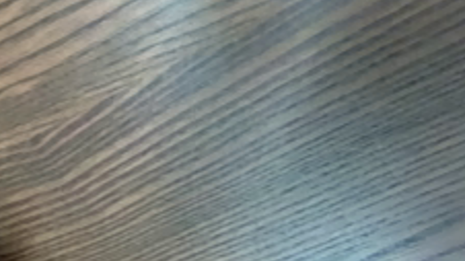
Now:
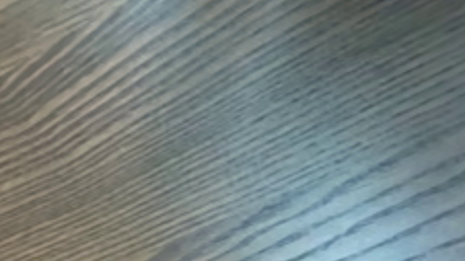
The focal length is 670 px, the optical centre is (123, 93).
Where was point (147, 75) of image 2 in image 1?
[181, 140]
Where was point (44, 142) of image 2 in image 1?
[77, 199]
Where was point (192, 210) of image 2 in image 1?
out of view
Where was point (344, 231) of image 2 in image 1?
out of view
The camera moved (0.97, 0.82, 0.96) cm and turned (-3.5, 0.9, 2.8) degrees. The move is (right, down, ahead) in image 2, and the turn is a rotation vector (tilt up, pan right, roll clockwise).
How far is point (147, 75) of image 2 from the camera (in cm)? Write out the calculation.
In image 1: (181, 140)
Lens distortion: small
Corrected for the turn = (181, 140) rotated by (3.5, -0.9, -2.8) degrees = (172, 96)
Shift in x = 172 - 147 = 25 px
Pixels from centre = 172 - 123 = 49 px
Depth = (focal length · move right - pixels from centre · move ahead) / shift = (670 · 0.97 - 49 · 0.96) / 25 = (649.9 - 47.04) / 25 = 602.86 / 25 = 24.1 cm
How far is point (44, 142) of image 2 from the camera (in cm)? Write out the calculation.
In image 1: (77, 199)
Lens distortion: small
Corrected for the turn = (77, 199) rotated by (3.5, -0.9, -2.8) degrees = (71, 160)
Shift in x = 71 - 44 = 27 px
Pixels from centre = 71 - 123 = -52 px
Depth = (focal length · move right - pixels from centre · move ahead) / shift = (670 · 0.97 - (-52) · 0.96) / 27 = (649.9 - (-49.92)) / 27 = 699.82 / 27 = 25.9 cm
